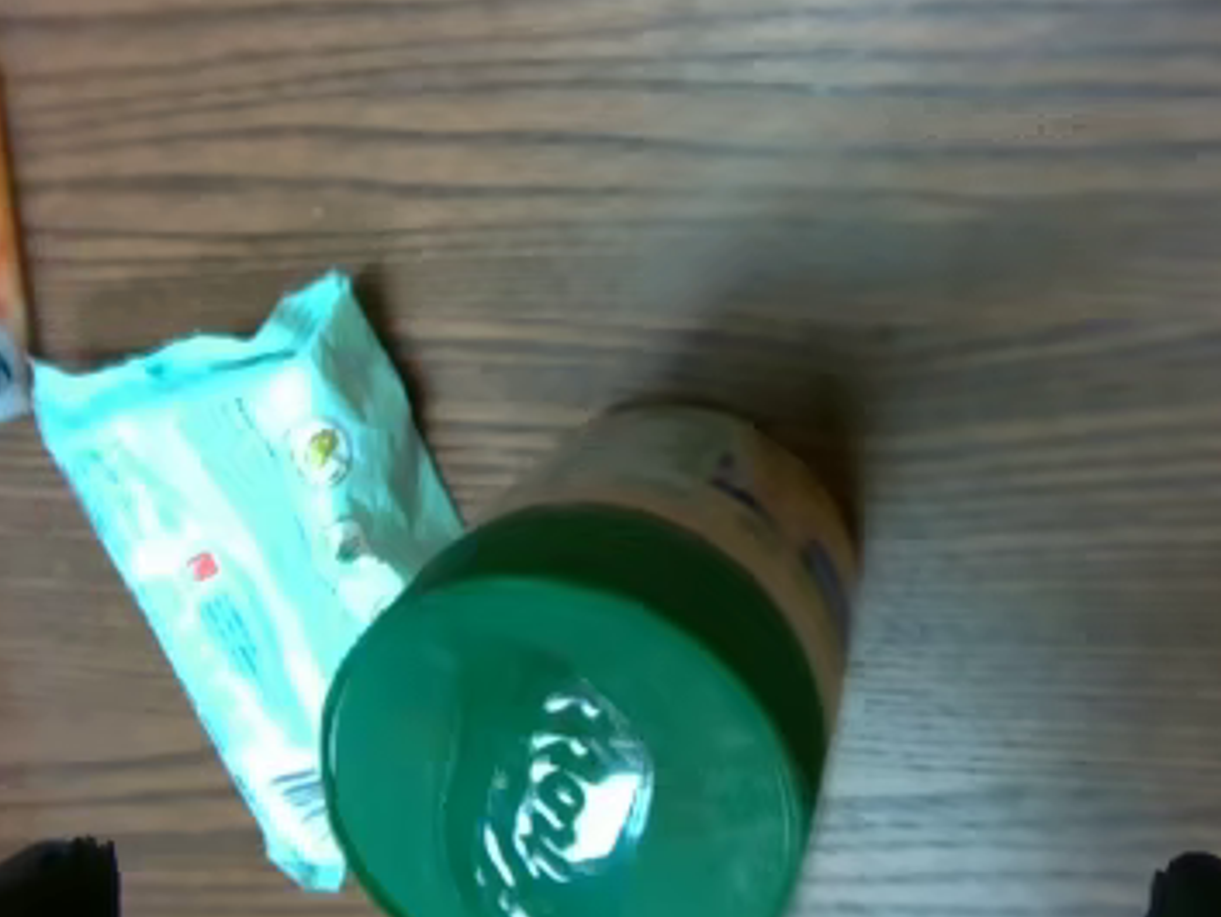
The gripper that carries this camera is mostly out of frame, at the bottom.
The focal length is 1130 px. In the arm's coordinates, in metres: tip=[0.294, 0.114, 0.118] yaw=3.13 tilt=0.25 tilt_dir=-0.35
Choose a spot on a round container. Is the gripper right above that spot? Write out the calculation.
Round container: pixel (586, 690)
Going straight down, the gripper lands at: (713, 685)
Offset right in the image ≈ -0.015 m
Offset up in the image ≈ -0.003 m
Image right, in the arm's axes = (cos(yaw), sin(yaw)) = (cos(3.13), sin(3.13)) = (-1.000, 0.012)
Image up, in the arm's axes = (-sin(yaw), cos(yaw)) = (-0.012, -1.000)
Move = offset right × image right + offset up × image up = -0.015 × (-1.000, 0.012) + (-0.003) × (-0.012, -1.000) = (0.015, 0.003) m
New position = tip + move = (0.294, 0.114) + (0.015, 0.003) = (0.309, 0.117) m
Length of the move = √(0.015² + 0.003²) = 0.015 m
Lined up (within 0.02 m)? 0.015 < 0.02, so yes
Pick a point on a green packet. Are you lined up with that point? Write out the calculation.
Green packet: pixel (240, 451)
Going straight down, the gripper lands at: (713, 685)
Offset right in the image ≈ -0.097 m
Offset up in the image ≈ 0.003 m
Image right, in the arm's axes = (cos(yaw), sin(yaw)) = (cos(3.13), sin(3.13)) = (-1.000, 0.012)
Image up, in the arm's axes = (-sin(yaw), cos(yaw)) = (-0.012, -1.000)
Move = offset right × image right + offset up × image up = -0.097 × (-1.000, 0.012) + 0.003 × (-0.012, -1.000) = (0.097, -0.004) m
New position = tip + move = (0.294, 0.114) + (0.097, -0.004) = (0.391, 0.110) m
Length of the move = √(0.097² + (-0.004)²) = 0.097 m
Lined up (within 0.02 m)? 0.097 ≥ 0.02, so no
